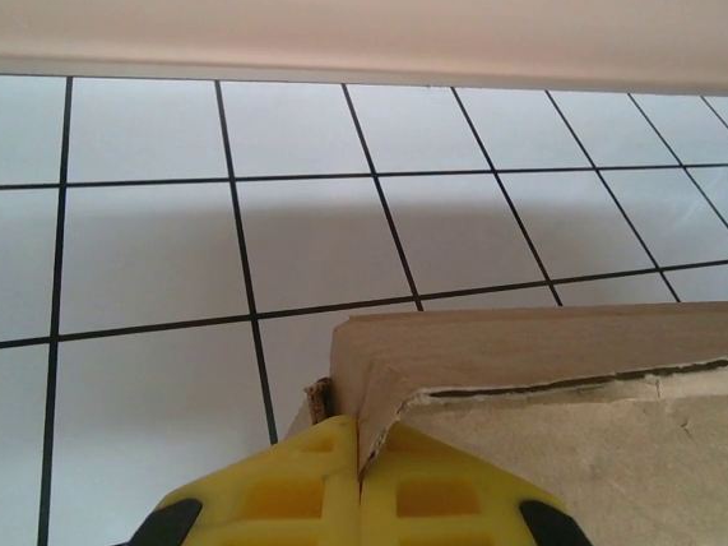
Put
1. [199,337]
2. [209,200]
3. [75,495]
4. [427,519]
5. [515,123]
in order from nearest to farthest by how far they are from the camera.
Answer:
[427,519] < [75,495] < [199,337] < [209,200] < [515,123]

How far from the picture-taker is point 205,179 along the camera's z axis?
320 millimetres

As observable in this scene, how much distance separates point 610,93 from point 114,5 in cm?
44.5

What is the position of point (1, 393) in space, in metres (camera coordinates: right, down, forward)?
(-0.168, 0.056, 0.227)

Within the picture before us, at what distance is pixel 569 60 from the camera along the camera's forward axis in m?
0.496

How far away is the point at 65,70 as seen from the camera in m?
0.340

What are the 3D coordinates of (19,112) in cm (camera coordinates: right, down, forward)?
(-22.1, -10.3, 31.1)

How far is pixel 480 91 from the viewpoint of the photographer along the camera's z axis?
0.445 metres

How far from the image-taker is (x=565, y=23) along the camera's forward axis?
1.506ft

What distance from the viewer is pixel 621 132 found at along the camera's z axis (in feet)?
1.527

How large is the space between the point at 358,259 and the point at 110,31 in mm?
249

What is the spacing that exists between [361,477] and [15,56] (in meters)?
0.401

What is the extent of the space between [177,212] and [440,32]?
27.9cm

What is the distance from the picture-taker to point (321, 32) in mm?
401

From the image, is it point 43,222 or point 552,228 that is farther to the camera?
point 552,228

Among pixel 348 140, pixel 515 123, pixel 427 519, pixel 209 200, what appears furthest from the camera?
pixel 515 123

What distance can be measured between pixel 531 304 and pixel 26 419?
288mm

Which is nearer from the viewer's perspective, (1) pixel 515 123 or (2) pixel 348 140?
(2) pixel 348 140

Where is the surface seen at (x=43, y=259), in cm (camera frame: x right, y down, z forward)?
(-17.3, -0.7, 26.6)

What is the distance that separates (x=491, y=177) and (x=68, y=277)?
29.4 cm

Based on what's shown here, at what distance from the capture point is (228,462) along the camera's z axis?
0.779ft

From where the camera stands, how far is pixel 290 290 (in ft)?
0.963

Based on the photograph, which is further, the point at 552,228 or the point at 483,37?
the point at 483,37
